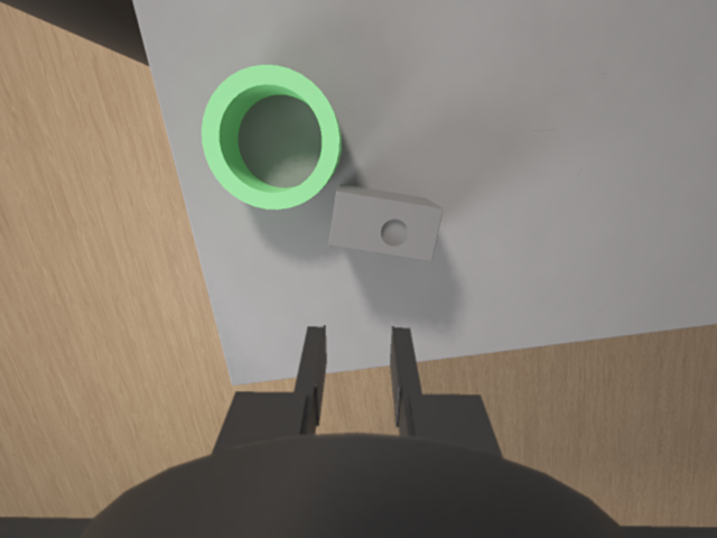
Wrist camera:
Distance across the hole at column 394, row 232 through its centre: 19 mm
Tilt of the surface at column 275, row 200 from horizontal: 0°
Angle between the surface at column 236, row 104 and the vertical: 0°
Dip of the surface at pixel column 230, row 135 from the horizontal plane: 90°
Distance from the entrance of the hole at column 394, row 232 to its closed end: 3 mm
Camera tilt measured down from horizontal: 74°
